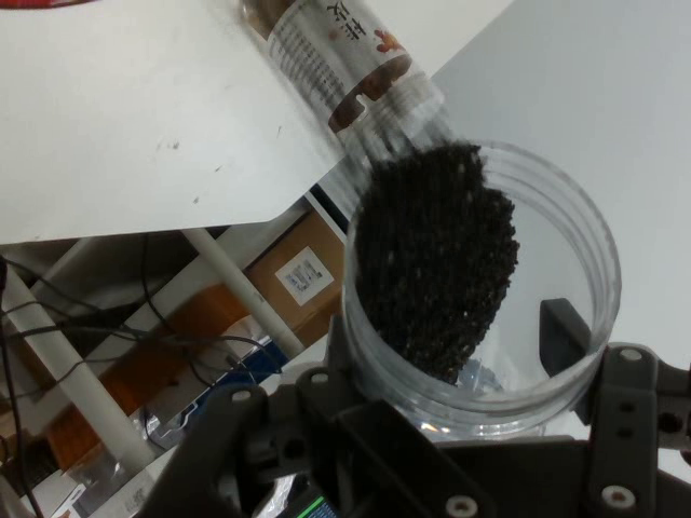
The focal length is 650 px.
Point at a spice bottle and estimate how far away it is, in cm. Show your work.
Position in the image: (358, 78)
Edges: (299, 91), (383, 25)
Size in pixels = sqrt((383 - 299)**2 + (91 - 25)**2) = 107 px
Physical size ~ 6.0 cm
Depth = focal length * physical size / size in pixels = 650 * 6.0 / 107 = 36.4 cm
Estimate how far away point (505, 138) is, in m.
0.984
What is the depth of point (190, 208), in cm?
62.3
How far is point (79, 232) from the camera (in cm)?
49.7
